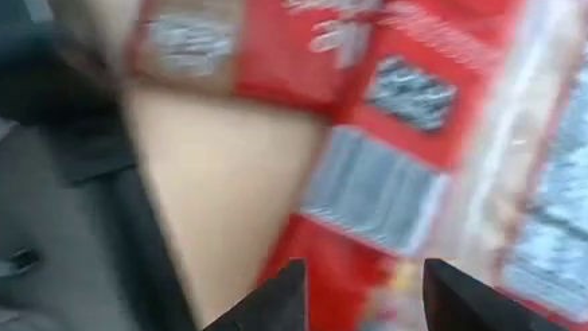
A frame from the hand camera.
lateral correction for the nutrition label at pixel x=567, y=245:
Right.
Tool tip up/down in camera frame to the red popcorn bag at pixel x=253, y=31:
Up.
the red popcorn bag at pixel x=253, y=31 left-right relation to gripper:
Left.
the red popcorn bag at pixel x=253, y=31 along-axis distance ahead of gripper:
4 centimeters.
